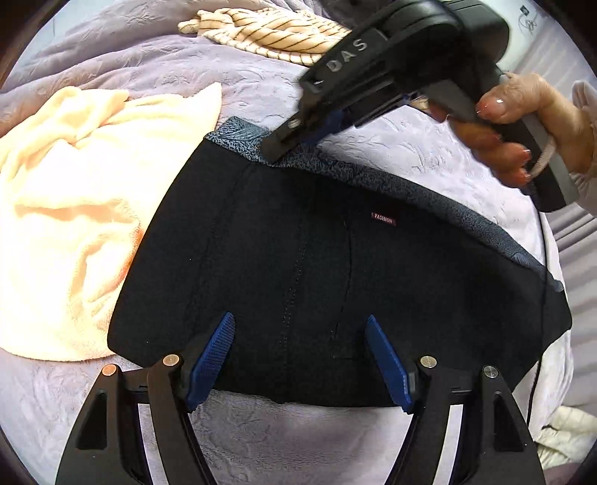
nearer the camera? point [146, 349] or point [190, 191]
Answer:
Point [146, 349].
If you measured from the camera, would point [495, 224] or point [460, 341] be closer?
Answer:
Point [460, 341].
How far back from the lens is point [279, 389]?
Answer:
10.9 centimeters.
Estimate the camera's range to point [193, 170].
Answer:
13.7 centimeters.
